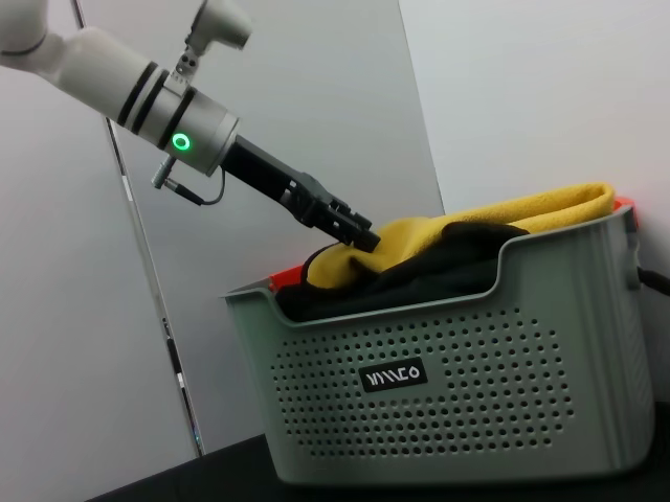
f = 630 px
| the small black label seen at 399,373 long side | 53 millimetres. |
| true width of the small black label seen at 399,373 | 22 millimetres. |
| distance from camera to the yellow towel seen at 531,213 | 561 millimetres. |
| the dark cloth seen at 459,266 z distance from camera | 503 millimetres. |
